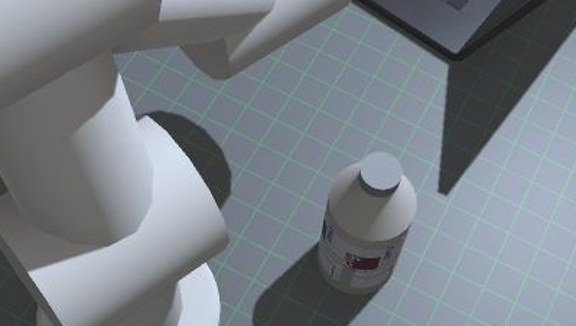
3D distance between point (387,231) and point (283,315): 14cm
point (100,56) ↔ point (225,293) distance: 35cm
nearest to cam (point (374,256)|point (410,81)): Point (374,256)
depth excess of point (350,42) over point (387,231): 22cm
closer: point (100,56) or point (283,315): Point (100,56)
